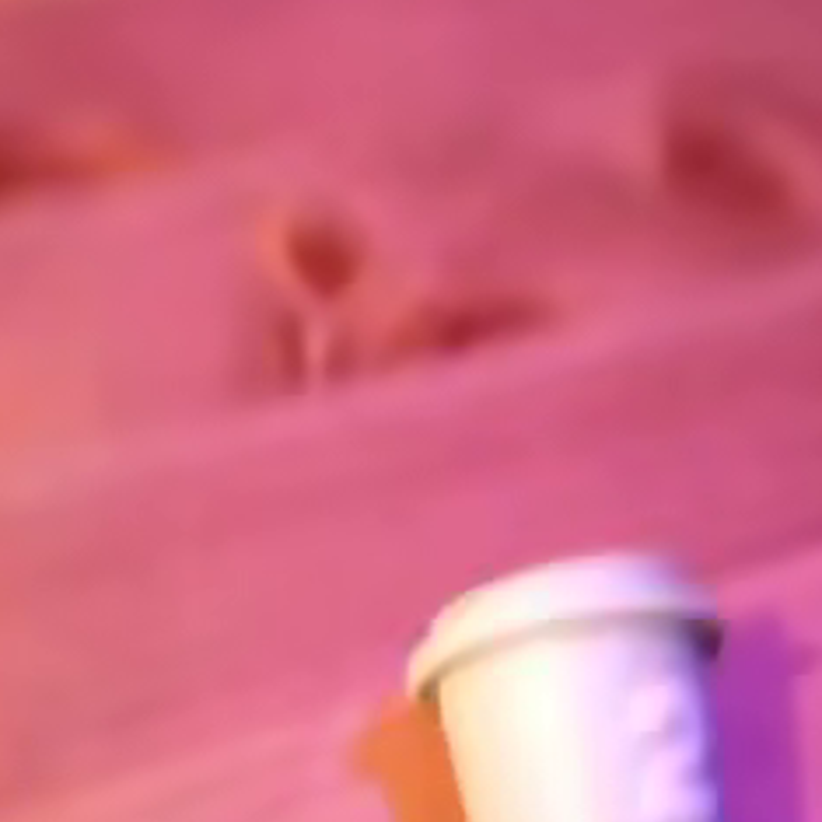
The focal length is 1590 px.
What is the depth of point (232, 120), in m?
0.249
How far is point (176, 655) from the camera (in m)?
0.196
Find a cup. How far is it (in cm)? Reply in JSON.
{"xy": [568, 669], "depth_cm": 16.3}
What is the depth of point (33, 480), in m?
0.208
